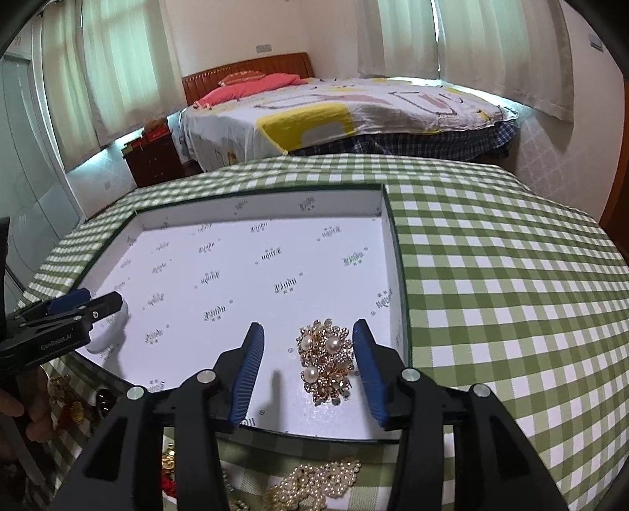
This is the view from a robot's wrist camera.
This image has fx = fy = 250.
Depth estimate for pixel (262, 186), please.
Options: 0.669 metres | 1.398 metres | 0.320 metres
0.320 metres
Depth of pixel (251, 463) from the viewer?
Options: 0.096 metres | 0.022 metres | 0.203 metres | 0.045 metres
0.096 metres
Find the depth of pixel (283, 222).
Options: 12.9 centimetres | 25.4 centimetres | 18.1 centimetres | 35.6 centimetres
25.4 centimetres
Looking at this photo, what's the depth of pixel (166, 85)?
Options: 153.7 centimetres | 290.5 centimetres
153.7 centimetres
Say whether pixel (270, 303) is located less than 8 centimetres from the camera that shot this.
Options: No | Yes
No
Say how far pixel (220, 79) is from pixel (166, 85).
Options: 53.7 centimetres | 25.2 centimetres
53.7 centimetres
